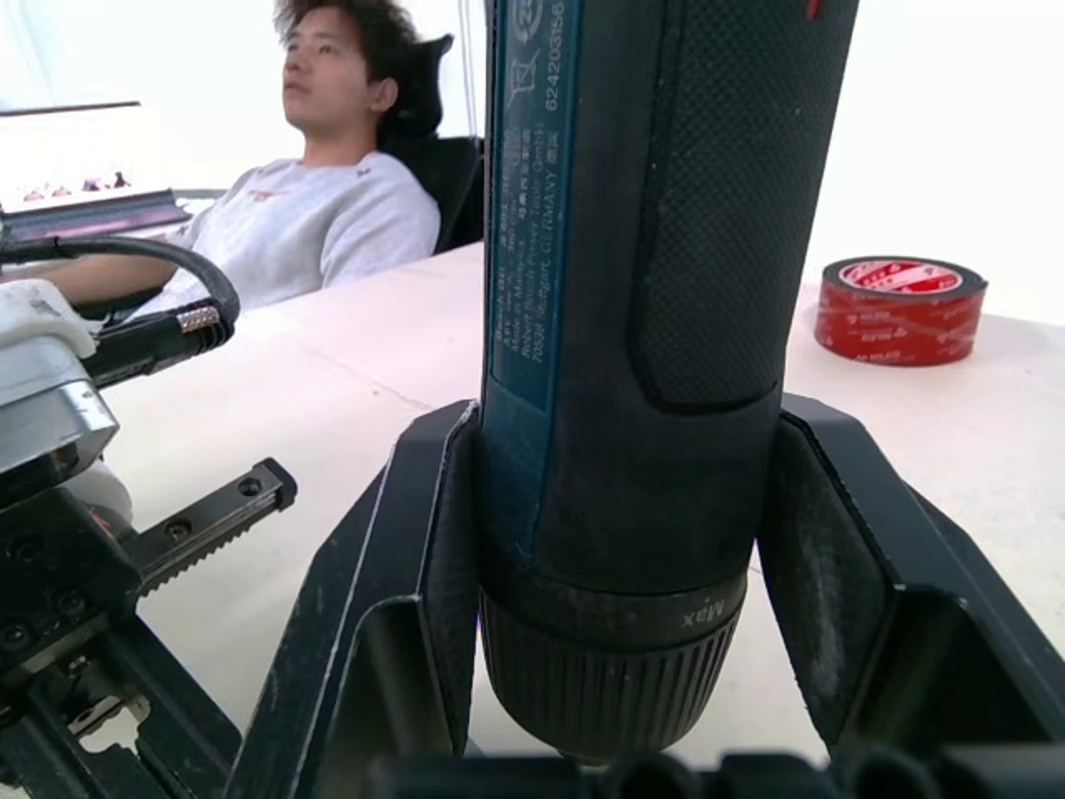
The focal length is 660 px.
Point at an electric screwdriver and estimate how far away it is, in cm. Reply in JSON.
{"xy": [659, 133], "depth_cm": 5.9}
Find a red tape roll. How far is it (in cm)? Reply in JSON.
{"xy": [896, 312], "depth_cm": 43.6}
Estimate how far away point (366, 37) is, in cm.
94.8
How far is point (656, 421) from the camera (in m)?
0.068
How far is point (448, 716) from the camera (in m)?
0.066
